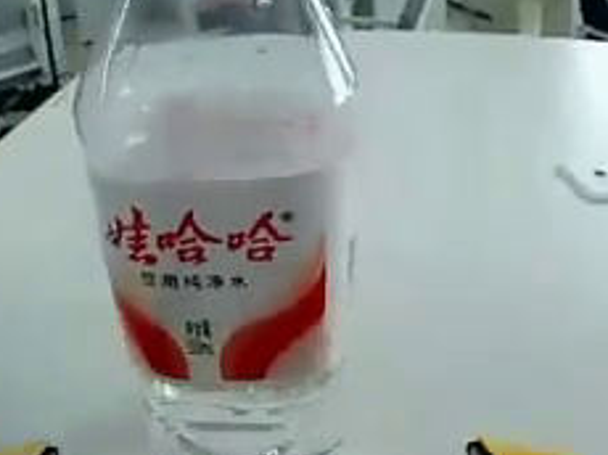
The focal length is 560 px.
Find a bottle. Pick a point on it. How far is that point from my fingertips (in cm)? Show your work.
Where the fingertips would meet: pixel (235, 428), depth ≈ 12.4 cm
Bottle: pixel (212, 107), depth ≈ 9.1 cm
Forward = object depth − fingertip depth = 9.1 − 12.4 = -3.3 cm
Right of the fingertips ≈ -0.3 cm
Down from the fingertips ≈ -6.8 cm
Straight-line distance = √(forward² + right² + down²) = √((-3.3)² + (-0.3)² + (-6.8)²) = 7.6 cm
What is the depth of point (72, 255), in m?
0.29
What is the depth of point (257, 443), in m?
0.13
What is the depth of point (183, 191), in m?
0.09
